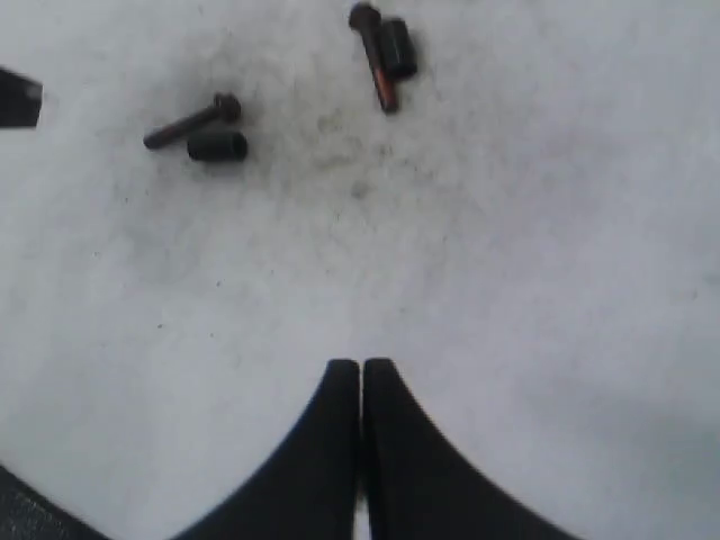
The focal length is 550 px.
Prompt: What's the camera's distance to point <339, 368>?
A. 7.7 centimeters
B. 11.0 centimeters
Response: B

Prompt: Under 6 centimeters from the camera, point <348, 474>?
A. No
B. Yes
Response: A

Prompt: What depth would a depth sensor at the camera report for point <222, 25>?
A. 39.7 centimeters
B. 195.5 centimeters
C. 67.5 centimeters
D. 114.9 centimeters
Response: A

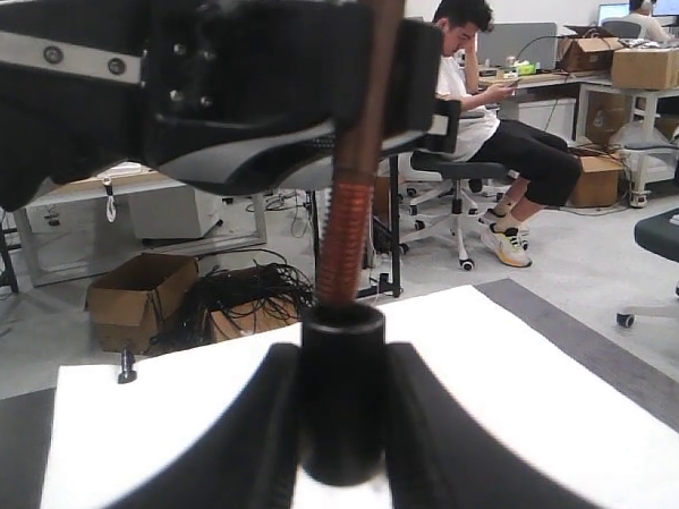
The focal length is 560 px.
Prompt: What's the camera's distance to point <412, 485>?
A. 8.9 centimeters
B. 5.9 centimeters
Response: A

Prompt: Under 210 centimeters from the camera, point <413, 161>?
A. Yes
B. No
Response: B

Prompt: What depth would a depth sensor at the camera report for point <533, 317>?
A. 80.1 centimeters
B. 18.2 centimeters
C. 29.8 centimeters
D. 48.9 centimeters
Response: A

